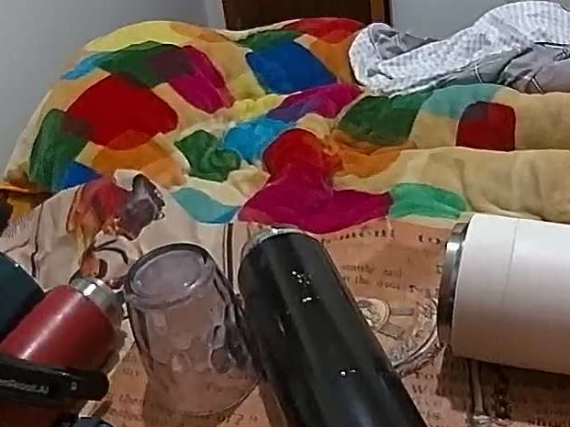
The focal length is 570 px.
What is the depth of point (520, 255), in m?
0.283
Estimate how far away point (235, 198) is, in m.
0.730
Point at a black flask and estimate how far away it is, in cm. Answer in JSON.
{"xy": [344, 388], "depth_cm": 25.6}
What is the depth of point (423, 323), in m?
0.365
